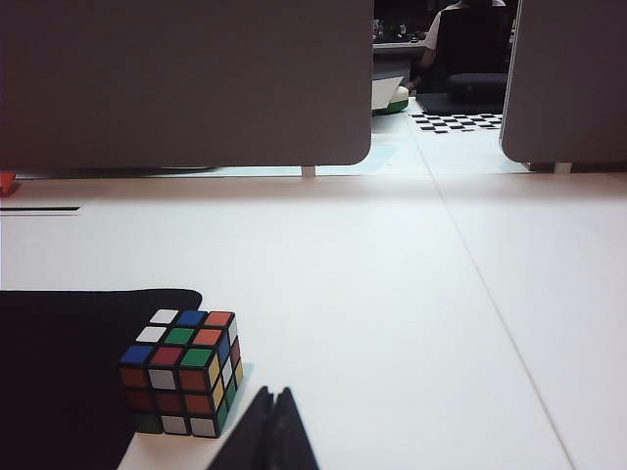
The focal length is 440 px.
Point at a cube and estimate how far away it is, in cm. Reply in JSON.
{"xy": [181, 369], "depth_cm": 26.5}
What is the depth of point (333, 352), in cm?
35.5
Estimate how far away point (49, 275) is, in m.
0.478
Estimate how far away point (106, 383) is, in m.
0.329
